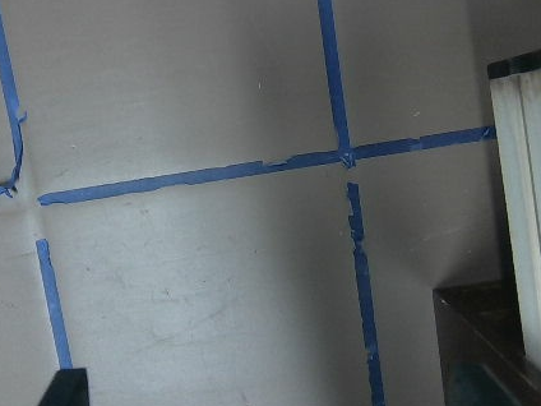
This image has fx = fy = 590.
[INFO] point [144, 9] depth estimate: 41.9 cm
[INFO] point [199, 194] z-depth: 44.7 cm
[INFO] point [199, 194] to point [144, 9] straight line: 14.3 cm
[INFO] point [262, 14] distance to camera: 42.6 cm
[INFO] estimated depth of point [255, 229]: 45.5 cm
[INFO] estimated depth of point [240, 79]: 43.4 cm
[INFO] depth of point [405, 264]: 46.9 cm
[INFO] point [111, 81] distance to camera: 42.7 cm
